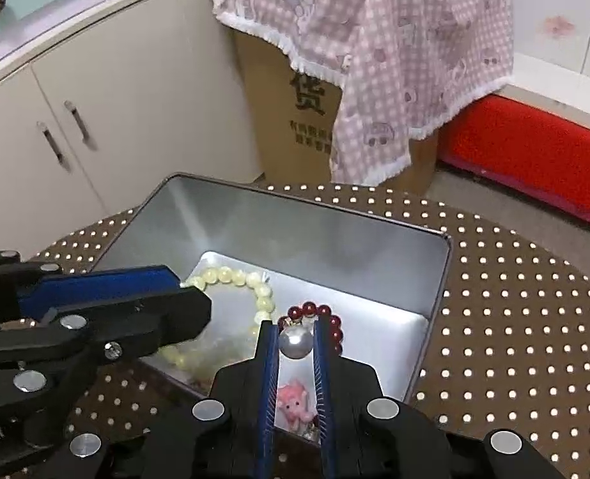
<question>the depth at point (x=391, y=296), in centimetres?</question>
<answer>19.6</answer>
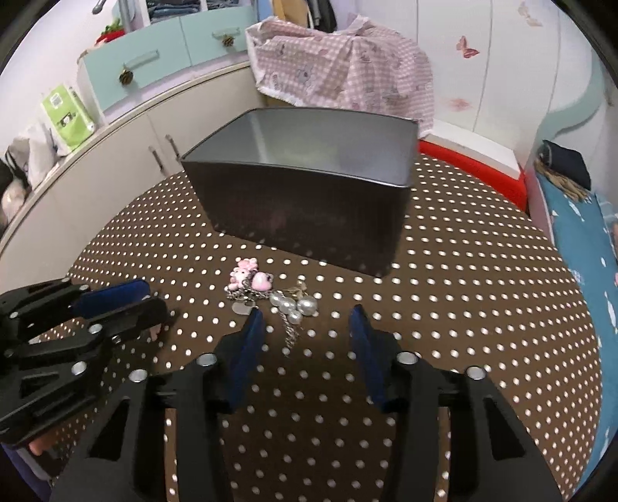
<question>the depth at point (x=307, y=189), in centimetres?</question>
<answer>11.3</answer>
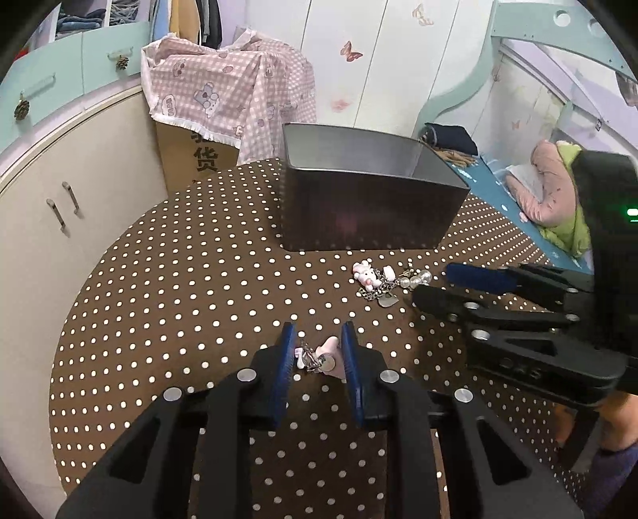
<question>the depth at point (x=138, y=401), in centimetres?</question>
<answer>9.5</answer>
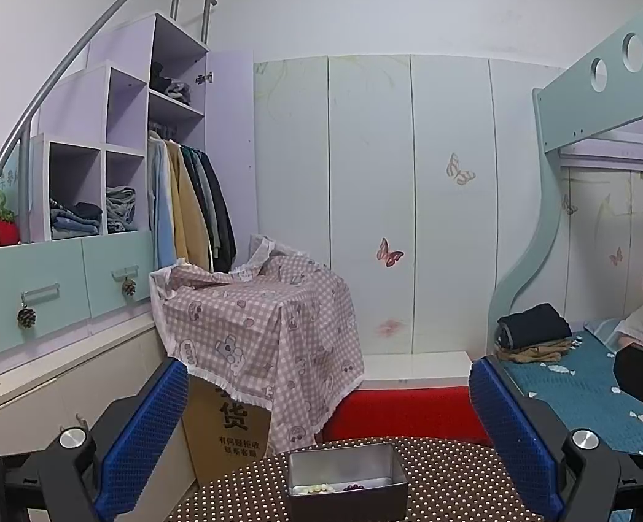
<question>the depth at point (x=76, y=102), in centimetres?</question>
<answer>104.6</answer>
